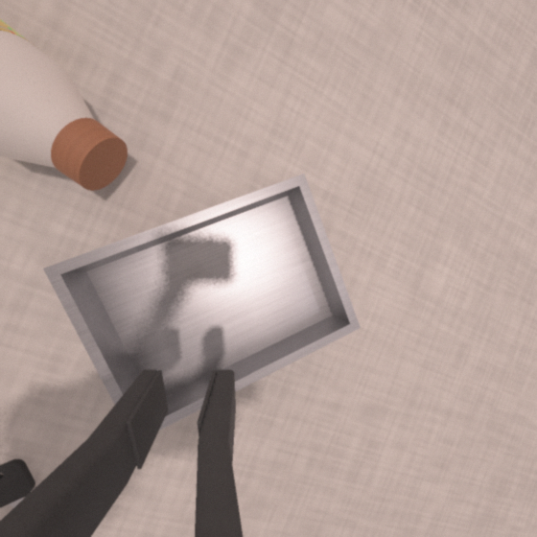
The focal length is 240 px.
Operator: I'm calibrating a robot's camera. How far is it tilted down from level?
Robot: 78 deg.
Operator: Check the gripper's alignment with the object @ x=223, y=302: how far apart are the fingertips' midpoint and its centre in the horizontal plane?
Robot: 3.0 centimeters.
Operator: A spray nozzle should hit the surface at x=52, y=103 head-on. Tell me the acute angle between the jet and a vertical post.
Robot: 37 deg.
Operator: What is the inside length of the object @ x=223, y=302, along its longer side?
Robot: 12.8 centimeters.
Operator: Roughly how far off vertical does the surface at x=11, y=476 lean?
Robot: 90 deg.
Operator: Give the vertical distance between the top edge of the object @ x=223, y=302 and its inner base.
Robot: 2.3 centimeters.
